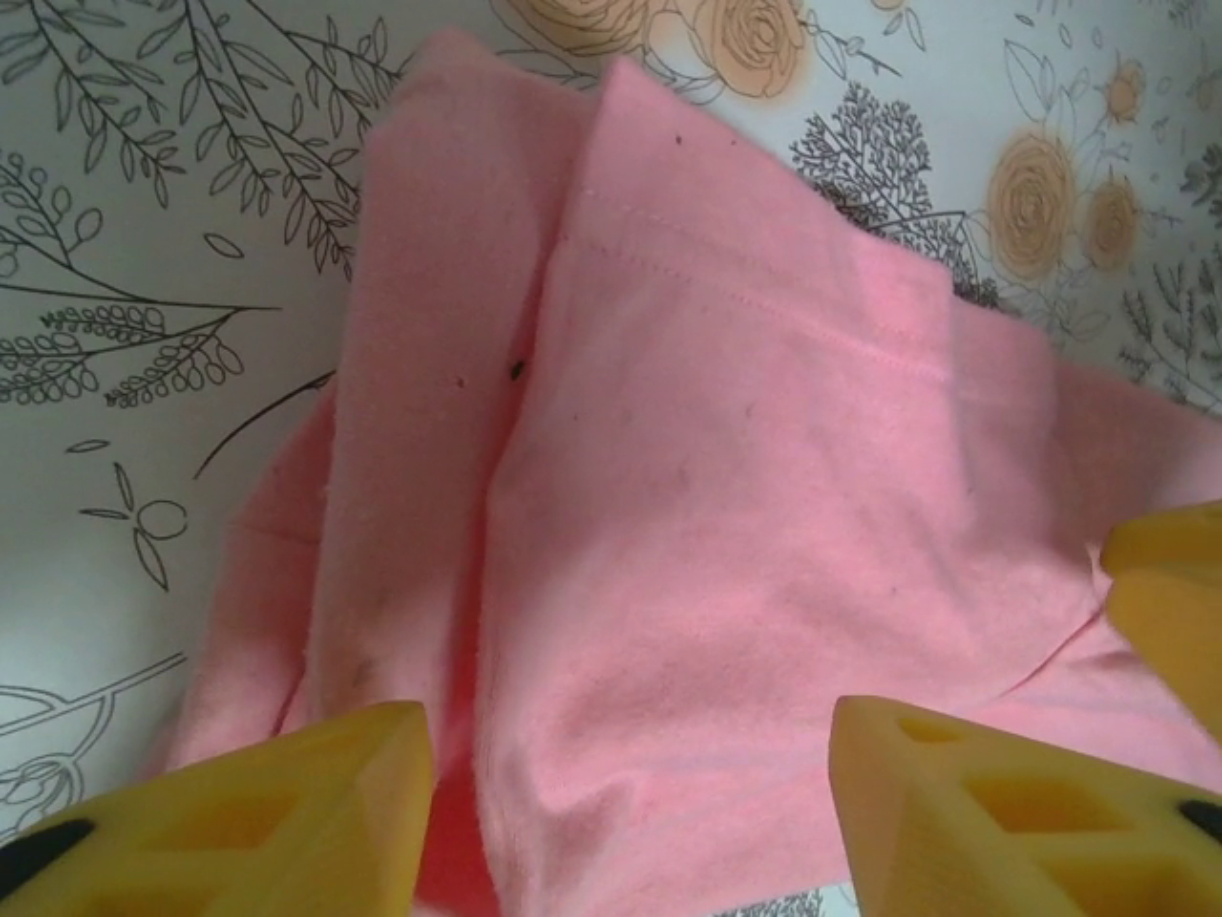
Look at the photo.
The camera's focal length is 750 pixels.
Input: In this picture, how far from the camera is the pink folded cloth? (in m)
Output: 0.115
